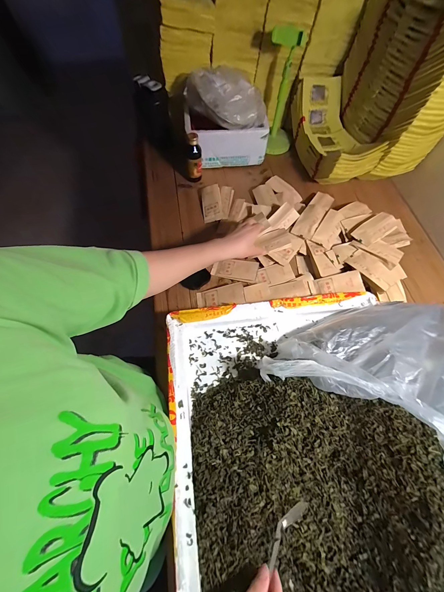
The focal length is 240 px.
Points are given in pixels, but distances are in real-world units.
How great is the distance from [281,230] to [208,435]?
18.76 inches

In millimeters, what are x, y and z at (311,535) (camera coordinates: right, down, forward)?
(134, 358, 363)

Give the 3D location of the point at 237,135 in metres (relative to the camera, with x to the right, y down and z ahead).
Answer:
(0.042, -0.441, 0.669)

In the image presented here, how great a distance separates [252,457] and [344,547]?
17.2 cm

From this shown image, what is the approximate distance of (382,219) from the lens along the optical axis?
59.2 cm

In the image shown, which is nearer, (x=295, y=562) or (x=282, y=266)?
(x=295, y=562)

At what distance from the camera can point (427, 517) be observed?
1.154ft

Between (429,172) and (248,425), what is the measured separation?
0.793 m

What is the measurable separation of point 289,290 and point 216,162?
466mm

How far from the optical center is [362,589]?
0.325 meters

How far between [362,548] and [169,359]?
1.336ft

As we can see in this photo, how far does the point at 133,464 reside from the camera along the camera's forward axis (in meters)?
0.245

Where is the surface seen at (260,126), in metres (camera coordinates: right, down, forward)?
(0.105, -0.462, 0.663)

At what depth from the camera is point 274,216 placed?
2.046 ft

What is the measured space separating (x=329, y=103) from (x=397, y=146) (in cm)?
28.9

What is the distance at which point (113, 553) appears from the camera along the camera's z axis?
21.0 centimetres

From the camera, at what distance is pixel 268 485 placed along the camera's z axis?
1.256 ft

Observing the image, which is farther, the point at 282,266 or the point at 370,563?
the point at 282,266

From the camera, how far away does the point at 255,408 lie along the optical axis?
16.76 inches

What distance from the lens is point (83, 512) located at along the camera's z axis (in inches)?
7.53
